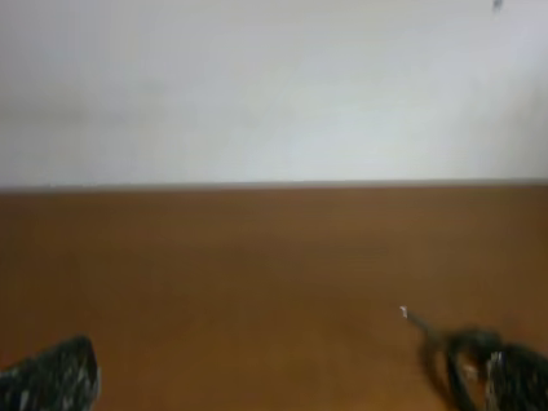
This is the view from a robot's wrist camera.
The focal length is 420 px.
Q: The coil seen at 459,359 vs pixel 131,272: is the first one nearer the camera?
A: yes
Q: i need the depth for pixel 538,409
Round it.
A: Roughly 8 cm from the viewpoint.
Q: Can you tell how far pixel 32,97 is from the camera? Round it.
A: Around 63 cm.
